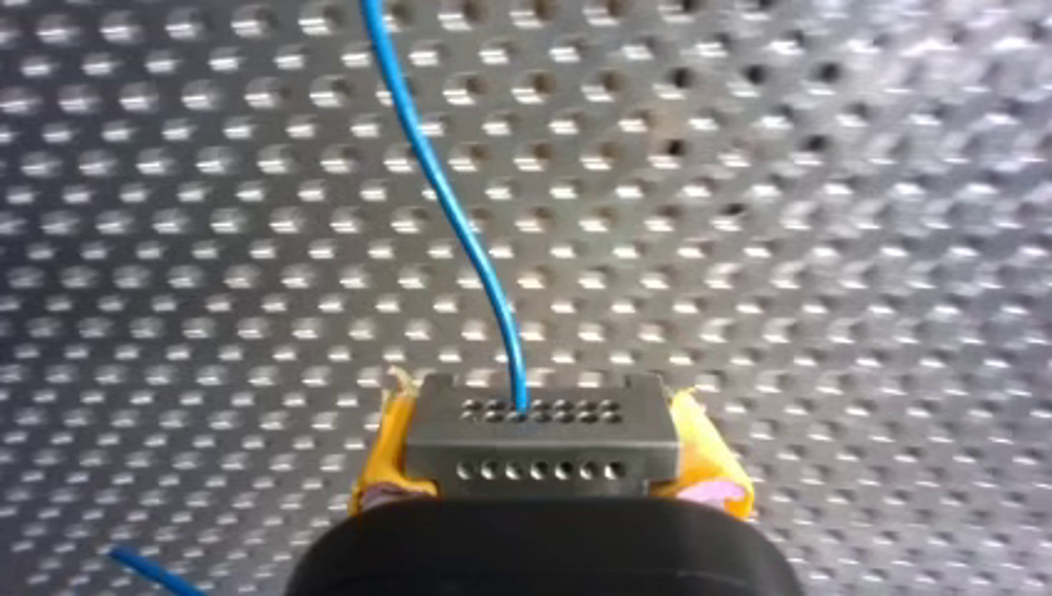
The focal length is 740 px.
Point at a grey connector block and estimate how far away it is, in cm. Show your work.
Position in the image: (589, 445)
Endpoints: (408, 437), (676, 437)
Size in pixels = 676 − 408 = 268 px
Real size ≈ 4.1 cm
Distance from the camera = focal length × real size ÷ size in pixels = 740 × 4.1 ÷ 268 = 11.3 cm
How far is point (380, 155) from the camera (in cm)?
22.7
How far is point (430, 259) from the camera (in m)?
0.242
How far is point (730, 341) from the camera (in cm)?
24.7
